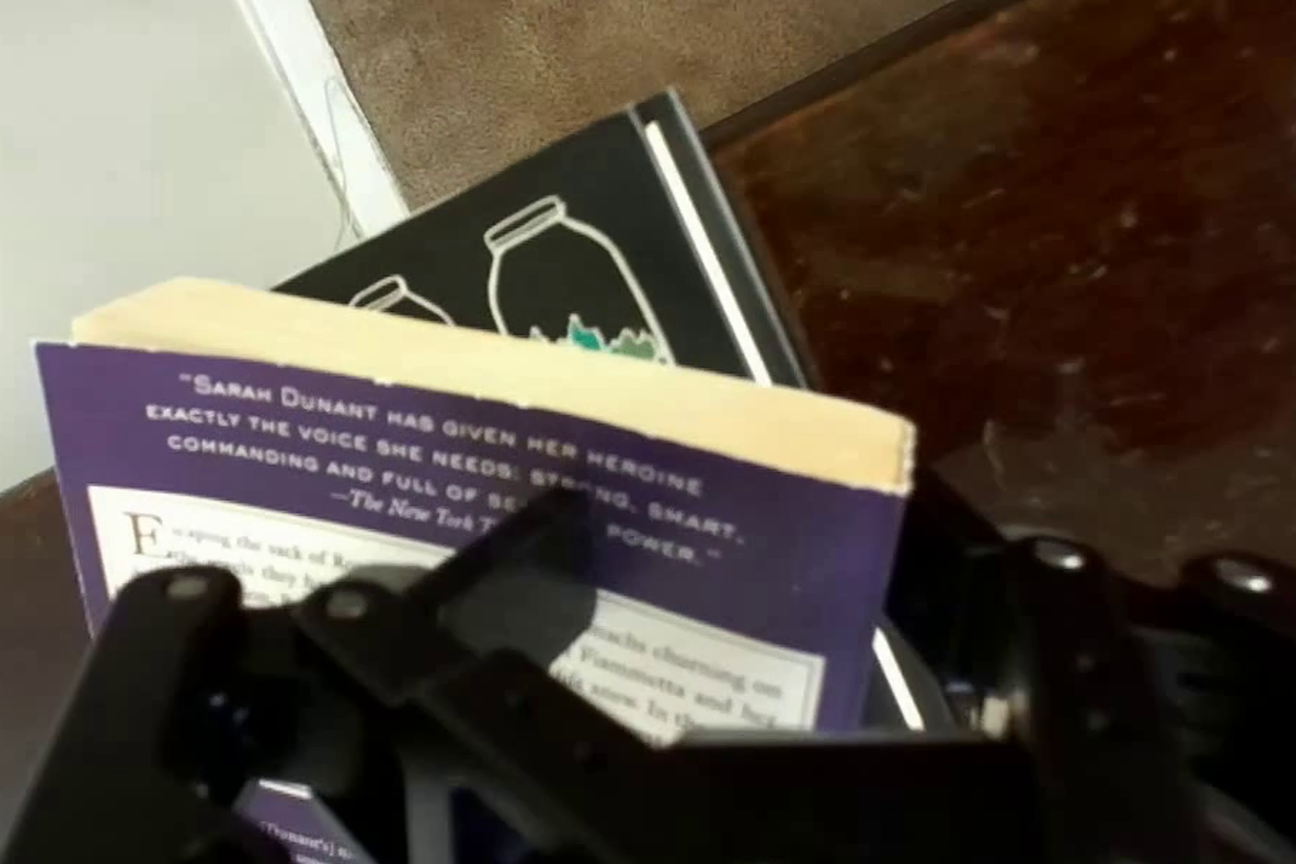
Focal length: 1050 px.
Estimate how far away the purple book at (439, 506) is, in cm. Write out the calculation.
Actual size ~ 13.0 cm
Endpoints: (52, 427), (881, 597)
Size in pixels = sqrt((881 - 52)**2 + (597 - 427)**2) = 846 px
Depth = focal length * actual size / size in pixels = 1050 * 13.0 / 846 = 16.1 cm
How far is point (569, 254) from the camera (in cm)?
18.4
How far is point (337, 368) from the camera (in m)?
0.150
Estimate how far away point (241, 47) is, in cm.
108.3
